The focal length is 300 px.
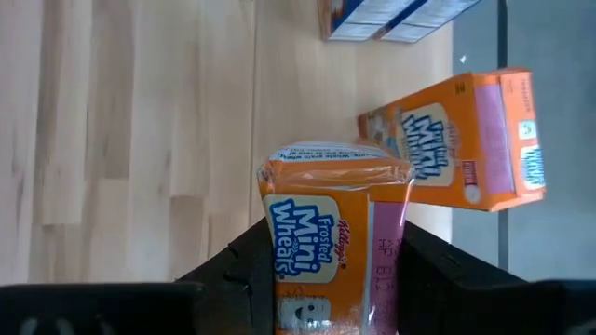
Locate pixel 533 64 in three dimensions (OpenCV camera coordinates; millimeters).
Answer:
(1354, -617, 1763)

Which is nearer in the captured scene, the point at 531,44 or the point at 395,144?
the point at 395,144

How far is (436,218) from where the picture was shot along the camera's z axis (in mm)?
287

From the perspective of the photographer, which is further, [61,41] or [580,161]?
[580,161]

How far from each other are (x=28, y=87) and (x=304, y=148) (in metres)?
0.373

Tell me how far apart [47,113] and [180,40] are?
162mm

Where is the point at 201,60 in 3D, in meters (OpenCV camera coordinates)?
(-0.126, -0.134, 0.368)

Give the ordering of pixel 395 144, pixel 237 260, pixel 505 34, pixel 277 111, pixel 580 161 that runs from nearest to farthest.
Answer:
pixel 237 260 → pixel 395 144 → pixel 277 111 → pixel 505 34 → pixel 580 161

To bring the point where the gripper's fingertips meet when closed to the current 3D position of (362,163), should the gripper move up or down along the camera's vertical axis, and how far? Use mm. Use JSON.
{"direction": "up", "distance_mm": 20}

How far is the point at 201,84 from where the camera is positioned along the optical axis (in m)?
0.367

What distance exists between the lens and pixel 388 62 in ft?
0.906

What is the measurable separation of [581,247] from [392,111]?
2369mm

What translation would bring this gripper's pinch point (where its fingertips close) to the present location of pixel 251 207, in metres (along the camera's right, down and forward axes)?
(-0.076, 0.030, 0.272)

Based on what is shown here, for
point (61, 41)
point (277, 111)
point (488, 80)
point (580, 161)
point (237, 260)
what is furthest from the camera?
point (580, 161)

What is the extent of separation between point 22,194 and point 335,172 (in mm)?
379

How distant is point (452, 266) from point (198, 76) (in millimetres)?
367

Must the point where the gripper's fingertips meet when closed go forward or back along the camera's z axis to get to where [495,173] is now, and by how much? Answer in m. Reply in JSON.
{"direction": "forward", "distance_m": 0.042}

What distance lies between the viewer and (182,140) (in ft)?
1.176

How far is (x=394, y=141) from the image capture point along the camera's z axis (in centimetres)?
21.8

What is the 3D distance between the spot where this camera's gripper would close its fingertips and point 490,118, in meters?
0.103

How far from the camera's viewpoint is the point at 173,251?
1.153 feet

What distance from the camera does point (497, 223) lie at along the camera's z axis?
5.351 ft

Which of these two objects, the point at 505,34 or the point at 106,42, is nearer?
the point at 106,42

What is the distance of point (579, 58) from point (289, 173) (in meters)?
2.612

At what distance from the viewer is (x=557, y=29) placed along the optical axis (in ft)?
6.012

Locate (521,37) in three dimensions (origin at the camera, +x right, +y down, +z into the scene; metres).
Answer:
(1.272, -0.767, 1.741)

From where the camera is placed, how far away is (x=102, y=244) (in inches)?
12.95
